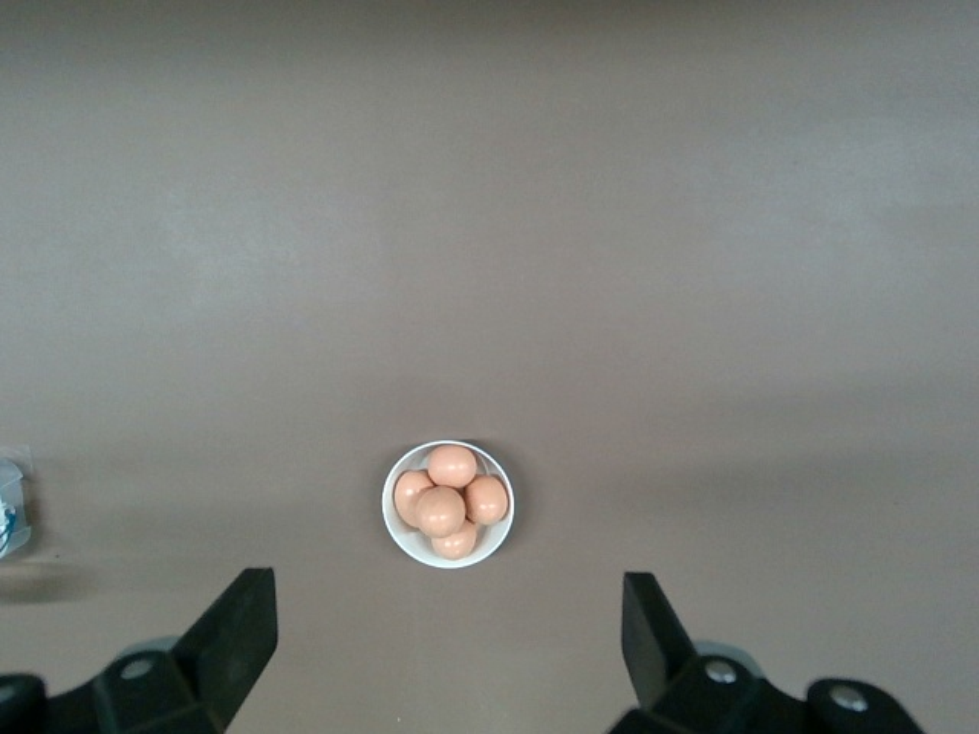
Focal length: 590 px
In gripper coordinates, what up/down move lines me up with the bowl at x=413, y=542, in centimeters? 14.2 centimeters down
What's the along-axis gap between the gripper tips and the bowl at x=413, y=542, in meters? around 0.365 meters
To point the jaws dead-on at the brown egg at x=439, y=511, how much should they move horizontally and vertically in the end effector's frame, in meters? 0.032 meters left, 0.103 meters down
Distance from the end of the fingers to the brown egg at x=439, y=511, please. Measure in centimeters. around 35.5 centimeters
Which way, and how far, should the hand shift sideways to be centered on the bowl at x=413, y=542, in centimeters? 5.9 centimeters left
